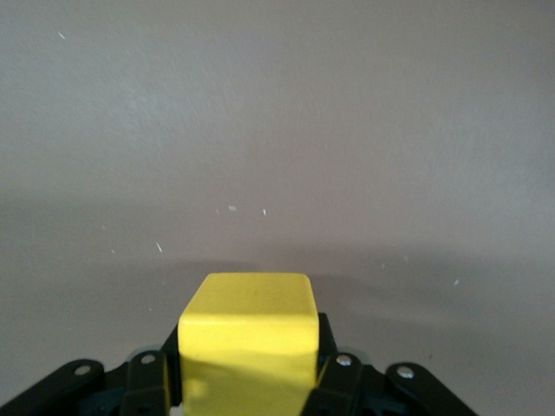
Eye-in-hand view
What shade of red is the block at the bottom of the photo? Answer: It is yellow, not red.
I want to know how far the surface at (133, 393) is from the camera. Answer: Roughly 9.3 cm.
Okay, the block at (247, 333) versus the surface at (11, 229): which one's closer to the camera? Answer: I'd say the block at (247, 333).
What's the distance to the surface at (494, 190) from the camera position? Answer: The camera is 20.7 cm from the surface at (494, 190).
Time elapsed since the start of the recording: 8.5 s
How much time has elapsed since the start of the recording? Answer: 8.5 seconds
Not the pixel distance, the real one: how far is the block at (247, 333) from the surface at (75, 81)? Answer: Best guess: 19.2 cm.
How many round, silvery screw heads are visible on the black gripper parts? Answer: Four round, silvery screw heads are visible.
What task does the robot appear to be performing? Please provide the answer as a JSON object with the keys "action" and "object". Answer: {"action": "gripping", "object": "yellow block"}
